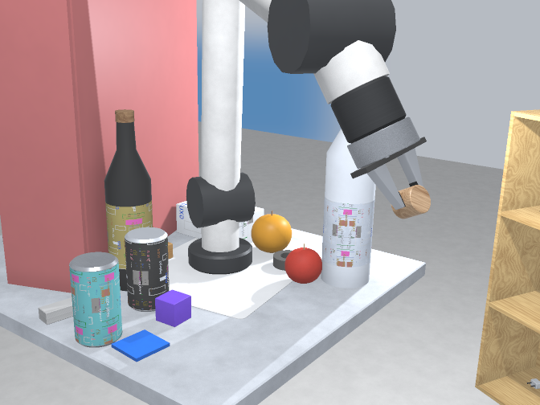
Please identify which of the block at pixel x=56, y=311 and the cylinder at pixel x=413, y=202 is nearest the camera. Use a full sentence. Depth-wise, of the block at pixel x=56, y=311 and the cylinder at pixel x=413, y=202, the nearer is the cylinder.
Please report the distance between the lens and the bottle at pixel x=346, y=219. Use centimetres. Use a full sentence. The bottle at pixel x=346, y=219 lies at roughly 105.1 centimeters from the camera.
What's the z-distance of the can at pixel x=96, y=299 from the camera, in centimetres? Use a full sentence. The z-distance from the camera to the can at pixel x=96, y=299 is 85.7 centimeters.
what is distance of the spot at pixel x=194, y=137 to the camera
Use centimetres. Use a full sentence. From the lens, the spot at pixel x=194, y=137 is about 140.8 centimeters away.
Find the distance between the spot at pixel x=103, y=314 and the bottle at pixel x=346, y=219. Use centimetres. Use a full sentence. The 3D distance between the spot at pixel x=103, y=314 and the bottle at pixel x=346, y=219 comes to 42.6 centimeters.
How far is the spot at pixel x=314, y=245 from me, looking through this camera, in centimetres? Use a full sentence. The spot at pixel x=314, y=245 appears at a camera distance of 128.5 centimeters.
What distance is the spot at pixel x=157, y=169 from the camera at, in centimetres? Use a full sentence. The spot at pixel x=157, y=169 has a depth from the camera of 124.6 centimeters.
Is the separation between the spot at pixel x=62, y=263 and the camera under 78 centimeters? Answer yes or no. no
